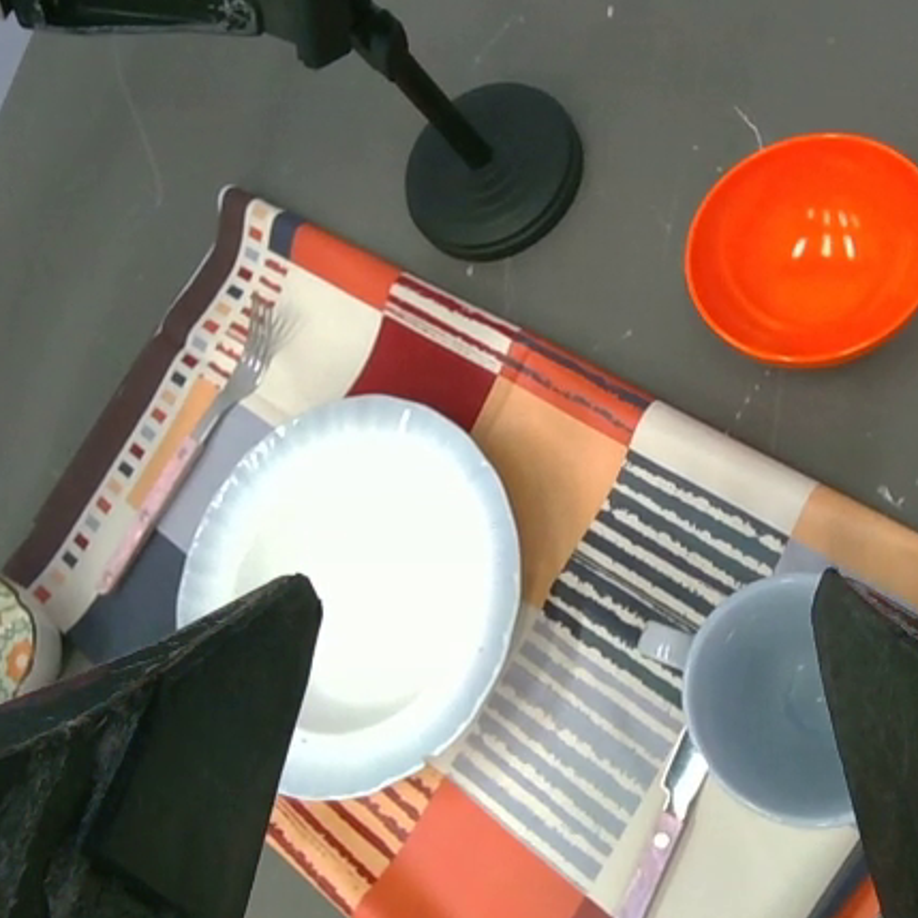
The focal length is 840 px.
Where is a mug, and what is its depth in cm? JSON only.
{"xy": [754, 707], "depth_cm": 32.9}
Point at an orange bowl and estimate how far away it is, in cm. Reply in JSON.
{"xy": [816, 240], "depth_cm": 39.7}
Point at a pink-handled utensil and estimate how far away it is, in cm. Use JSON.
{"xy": [247, 375], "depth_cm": 54.1}
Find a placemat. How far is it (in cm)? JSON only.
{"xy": [484, 867], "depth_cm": 40.8}
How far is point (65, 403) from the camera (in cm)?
59.9
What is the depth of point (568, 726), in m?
0.412
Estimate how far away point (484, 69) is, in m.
0.543
